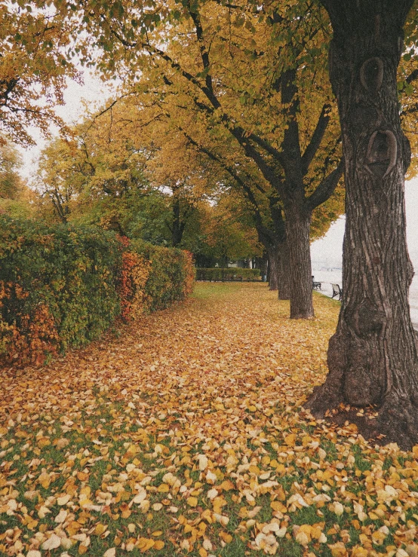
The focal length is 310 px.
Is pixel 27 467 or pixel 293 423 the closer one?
pixel 27 467

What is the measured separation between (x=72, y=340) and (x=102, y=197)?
17.5 m

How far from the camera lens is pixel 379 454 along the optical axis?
3238mm

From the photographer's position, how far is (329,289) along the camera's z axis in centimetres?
3334

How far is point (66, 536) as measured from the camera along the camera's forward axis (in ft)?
7.82

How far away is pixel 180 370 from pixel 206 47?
23.5ft

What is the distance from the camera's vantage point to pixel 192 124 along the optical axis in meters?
12.4

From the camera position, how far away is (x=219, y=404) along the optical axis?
4.54m

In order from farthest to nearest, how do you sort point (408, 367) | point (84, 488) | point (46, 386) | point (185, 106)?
point (185, 106), point (46, 386), point (408, 367), point (84, 488)

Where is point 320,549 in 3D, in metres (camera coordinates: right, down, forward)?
(0.81, 1.97, 2.27)

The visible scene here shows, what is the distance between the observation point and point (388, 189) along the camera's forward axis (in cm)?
359

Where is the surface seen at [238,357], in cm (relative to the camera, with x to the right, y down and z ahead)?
(63, 171, 670)

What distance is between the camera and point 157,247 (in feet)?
37.4

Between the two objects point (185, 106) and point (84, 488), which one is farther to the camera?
point (185, 106)

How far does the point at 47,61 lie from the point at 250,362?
21.7 feet

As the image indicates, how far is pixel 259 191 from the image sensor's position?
17469 mm

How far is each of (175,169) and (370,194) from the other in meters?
14.3

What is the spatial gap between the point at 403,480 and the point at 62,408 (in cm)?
421

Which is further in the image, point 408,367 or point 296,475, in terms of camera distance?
point 408,367

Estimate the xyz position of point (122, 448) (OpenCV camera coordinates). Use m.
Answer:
(-0.98, 1.93, 3.51)

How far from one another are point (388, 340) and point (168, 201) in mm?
20217

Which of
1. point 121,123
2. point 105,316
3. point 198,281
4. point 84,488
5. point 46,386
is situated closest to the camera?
point 84,488

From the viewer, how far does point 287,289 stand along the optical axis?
16969mm
